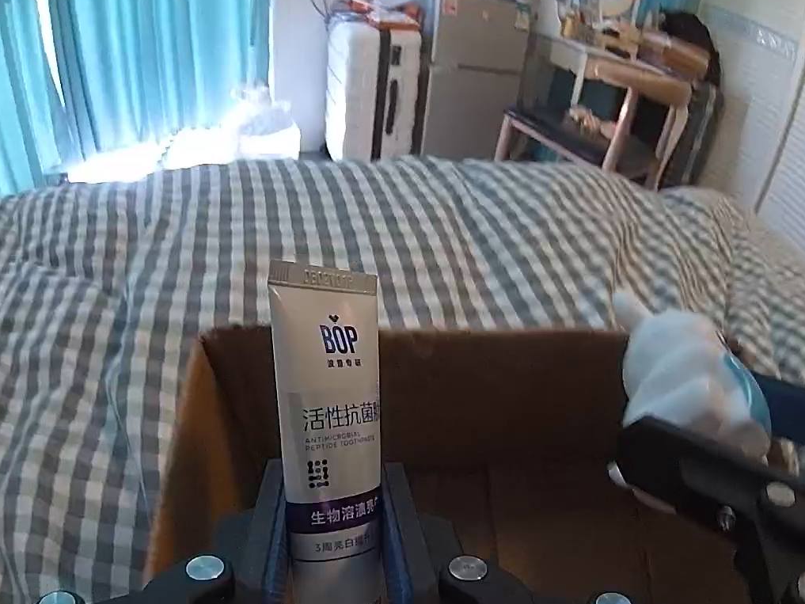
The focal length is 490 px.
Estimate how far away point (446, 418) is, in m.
0.190
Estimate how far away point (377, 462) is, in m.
0.107
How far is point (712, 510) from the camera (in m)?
0.077
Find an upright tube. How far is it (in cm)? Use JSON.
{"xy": [331, 445], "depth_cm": 9.9}
